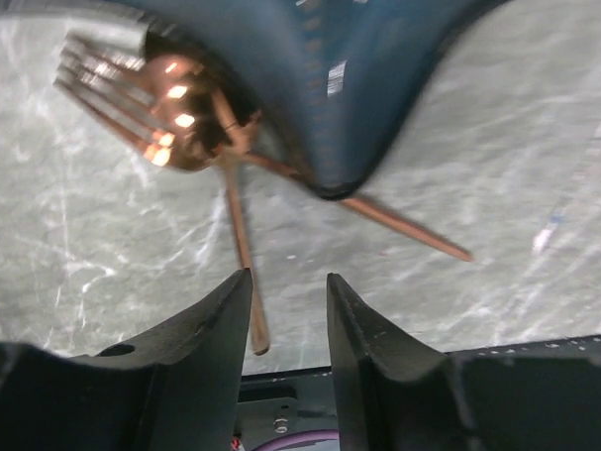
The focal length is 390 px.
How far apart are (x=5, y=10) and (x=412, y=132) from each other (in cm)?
15.2

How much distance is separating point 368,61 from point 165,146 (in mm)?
79

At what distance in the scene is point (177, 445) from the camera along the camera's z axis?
70mm

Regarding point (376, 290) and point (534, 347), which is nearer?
point (376, 290)

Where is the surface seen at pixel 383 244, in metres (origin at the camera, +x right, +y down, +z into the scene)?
(0.045, 0.010, 0.211)

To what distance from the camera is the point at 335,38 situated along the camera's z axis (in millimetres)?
125

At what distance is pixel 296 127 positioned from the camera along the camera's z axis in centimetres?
12.8

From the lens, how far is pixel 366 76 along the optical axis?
0.405ft

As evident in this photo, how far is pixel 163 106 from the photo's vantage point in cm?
14.1

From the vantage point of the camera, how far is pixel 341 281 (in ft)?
0.420

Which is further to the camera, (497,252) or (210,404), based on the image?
(497,252)

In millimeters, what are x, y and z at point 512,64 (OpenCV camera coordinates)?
(85, -65, 155)

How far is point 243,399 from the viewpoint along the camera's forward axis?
28.8 centimetres

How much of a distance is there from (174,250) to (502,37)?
17.1cm

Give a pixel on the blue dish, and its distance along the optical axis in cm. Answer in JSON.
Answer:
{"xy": [315, 81], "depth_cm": 12.8}

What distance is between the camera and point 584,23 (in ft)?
0.487

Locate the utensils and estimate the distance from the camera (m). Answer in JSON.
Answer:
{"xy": [171, 126], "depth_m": 0.144}

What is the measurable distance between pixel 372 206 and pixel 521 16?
0.316 ft

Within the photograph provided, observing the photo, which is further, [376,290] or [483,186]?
[376,290]
